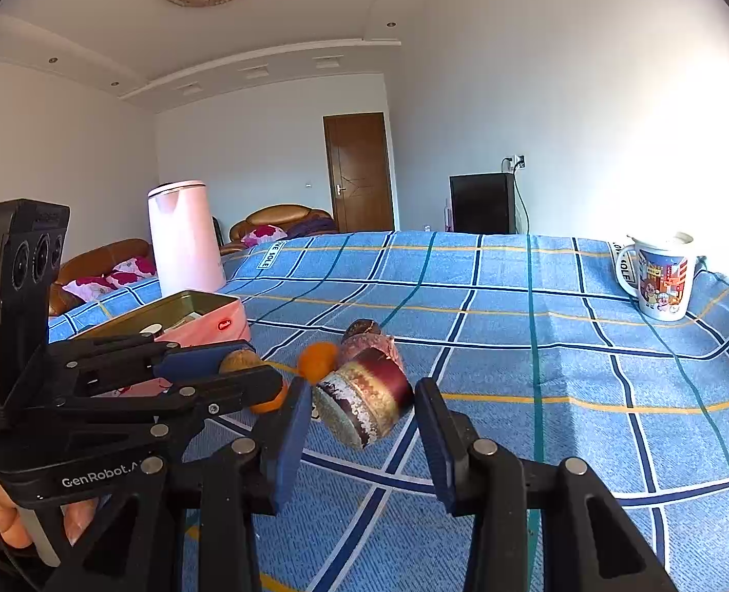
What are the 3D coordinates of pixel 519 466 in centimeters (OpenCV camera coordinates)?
(4.0, 4.3, 6.5)

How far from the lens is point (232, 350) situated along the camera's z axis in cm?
16.3

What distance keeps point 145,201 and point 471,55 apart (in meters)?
4.16

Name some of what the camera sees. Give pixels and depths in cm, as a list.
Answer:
- maroon patterned cylinder (365, 402): 10.9 cm

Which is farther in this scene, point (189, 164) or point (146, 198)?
point (189, 164)

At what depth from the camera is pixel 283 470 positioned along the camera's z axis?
2.80 inches

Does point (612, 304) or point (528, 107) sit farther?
point (528, 107)

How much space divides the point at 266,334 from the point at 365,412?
0.832 ft

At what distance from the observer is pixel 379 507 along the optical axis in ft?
0.42

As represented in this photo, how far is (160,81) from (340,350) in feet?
14.86

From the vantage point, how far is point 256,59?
2.90m

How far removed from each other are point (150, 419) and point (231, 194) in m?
4.66

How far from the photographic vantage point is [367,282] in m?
0.47

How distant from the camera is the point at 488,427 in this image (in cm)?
16.9

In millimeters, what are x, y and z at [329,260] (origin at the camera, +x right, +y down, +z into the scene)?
(-59, -60, 539)

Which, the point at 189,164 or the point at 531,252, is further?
the point at 189,164

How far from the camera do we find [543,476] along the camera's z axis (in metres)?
0.06

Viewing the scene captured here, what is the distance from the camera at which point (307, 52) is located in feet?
9.77
